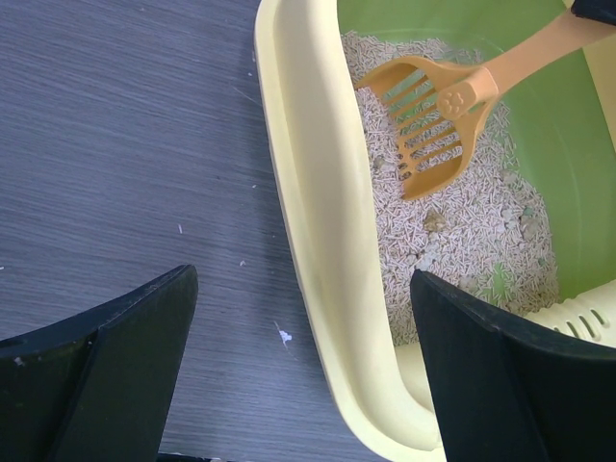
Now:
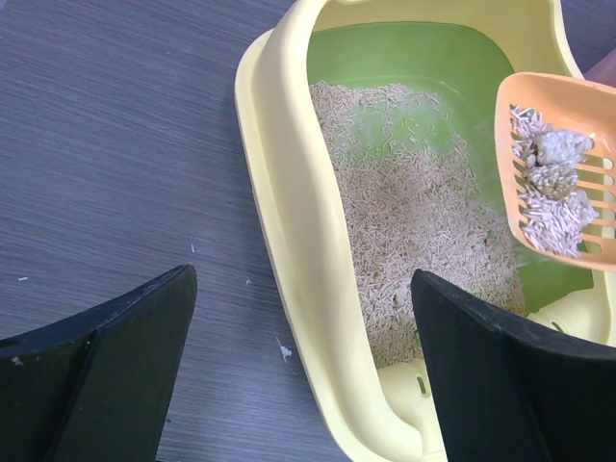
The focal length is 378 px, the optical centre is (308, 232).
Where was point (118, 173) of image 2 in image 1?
[95, 149]
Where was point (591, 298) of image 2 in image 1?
out of view
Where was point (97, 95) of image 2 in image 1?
[65, 62]
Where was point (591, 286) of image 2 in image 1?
out of view
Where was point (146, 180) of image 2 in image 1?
[126, 156]
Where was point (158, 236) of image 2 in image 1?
[142, 217]
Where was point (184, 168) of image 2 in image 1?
[167, 141]
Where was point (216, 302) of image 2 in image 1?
[208, 286]
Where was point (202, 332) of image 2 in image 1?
[195, 319]
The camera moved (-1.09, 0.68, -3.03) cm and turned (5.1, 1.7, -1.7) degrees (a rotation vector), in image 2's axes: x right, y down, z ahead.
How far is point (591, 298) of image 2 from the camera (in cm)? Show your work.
Match in image 1: out of view, so can't triangulate
Estimated depth ≈ 31.3 cm
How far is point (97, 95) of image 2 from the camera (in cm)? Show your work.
Match in image 1: (65, 62)
Lens distortion: small
With the camera's turn undone = (65, 62) rotated by (-5.1, -1.7, 1.7) degrees = (63, 91)
Parallax in x = 63 − 97 = -34 px
Pixels from centre = 63 − 308 = -245 px
Depth = (focal length × move right − pixels from centre × move ahead) / parallax = (378 × (-1.09) − (-245) × (-3.03)) / (-34) = (-412.02 − 742.35) / (-34) = -1154.37 / (-34) = 34.0 cm
